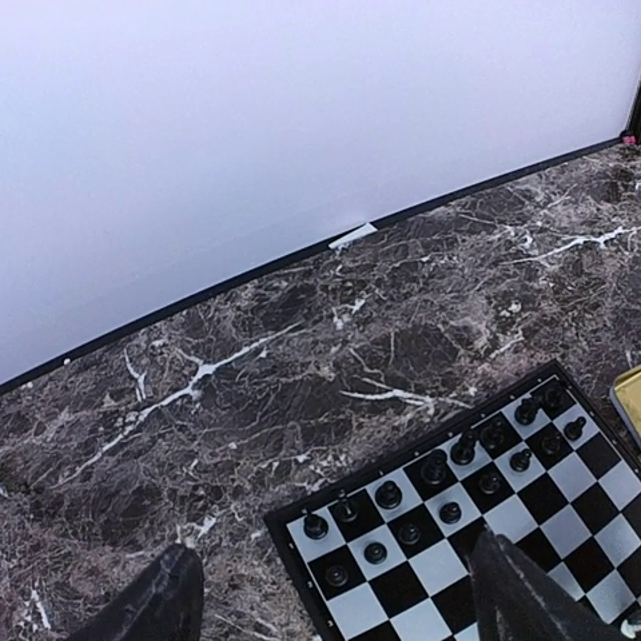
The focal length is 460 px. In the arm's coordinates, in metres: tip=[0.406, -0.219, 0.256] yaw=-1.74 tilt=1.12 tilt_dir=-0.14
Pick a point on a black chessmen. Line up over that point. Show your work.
Black chessmen: pixel (387, 494)
Spot straight below the gripper: (361, 618)
Error right in the image ~ 0.023 m
Error up in the image ~ 0.087 m
Image right, in the arm's axes = (cos(yaw), sin(yaw)) = (cos(-1.74), sin(-1.74)) = (-0.168, -0.986)
Image up, in the arm's axes = (-sin(yaw), cos(yaw)) = (0.986, -0.168)
Move = error right * image right + error up * image up = 0.023 * (-0.168, -0.986) + 0.087 * (0.986, -0.168) = (0.082, -0.037) m
Goal = tip + move = (0.406, -0.219) + (0.082, -0.037) = (0.488, -0.256) m
Length of the move = sqrt(0.082**2 + (-0.037)**2) = 0.090 m
Already lined up (within 0.02 m)? 0.090 >= 0.02, so no
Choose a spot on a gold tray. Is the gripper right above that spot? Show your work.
Gold tray: pixel (640, 387)
Spot straight below the gripper: (361, 618)
Error right in the image ~ 0.271 m
Error up in the image ~ 0.164 m
Image right, in the arm's axes = (cos(yaw), sin(yaw)) = (cos(-1.74), sin(-1.74)) = (-0.168, -0.986)
Image up, in the arm's axes = (-sin(yaw), cos(yaw)) = (0.986, -0.168)
Move = error right * image right + error up * image up = 0.271 * (-0.168, -0.986) + 0.164 * (0.986, -0.168) = (0.116, -0.295) m
Goal = tip + move = (0.406, -0.219) + (0.116, -0.295) = (0.522, -0.514) m
Length of the move = sqrt(0.116**2 + (-0.295)**2) = 0.317 m
Lined up (within 0.02 m)? 0.317 >= 0.02, so no
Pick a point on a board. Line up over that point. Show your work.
Board: pixel (584, 510)
Spot straight below the gripper: (361, 618)
Error right in the image ~ 0.172 m
Error up in the image ~ 0.058 m
Image right, in the arm's axes = (cos(yaw), sin(yaw)) = (cos(-1.74), sin(-1.74)) = (-0.168, -0.986)
Image up, in the arm's axes = (-sin(yaw), cos(yaw)) = (0.986, -0.168)
Move = error right * image right + error up * image up = 0.172 * (-0.168, -0.986) + 0.058 * (0.986, -0.168) = (0.028, -0.179) m
Goal = tip + move = (0.406, -0.219) + (0.028, -0.179) = (0.434, -0.398) m
Length of the move = sqrt(0.028**2 + (-0.179)**2) = 0.181 m
Already lined up (within 0.02 m)? 0.181 >= 0.02, so no
